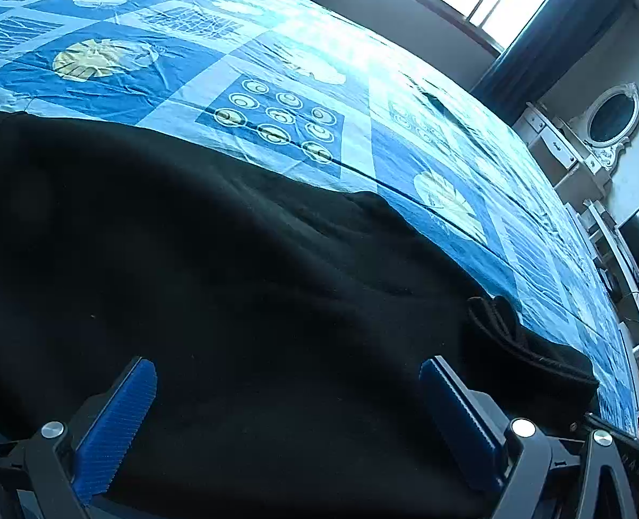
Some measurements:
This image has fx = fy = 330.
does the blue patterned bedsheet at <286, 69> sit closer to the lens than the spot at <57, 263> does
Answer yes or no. no
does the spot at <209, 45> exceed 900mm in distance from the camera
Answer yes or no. no
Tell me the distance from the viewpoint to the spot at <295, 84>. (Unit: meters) 0.411m
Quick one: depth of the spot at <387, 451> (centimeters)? 14.7cm
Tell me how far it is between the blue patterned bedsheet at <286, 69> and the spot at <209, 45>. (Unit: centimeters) 12.2cm
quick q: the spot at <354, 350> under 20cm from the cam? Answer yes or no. yes
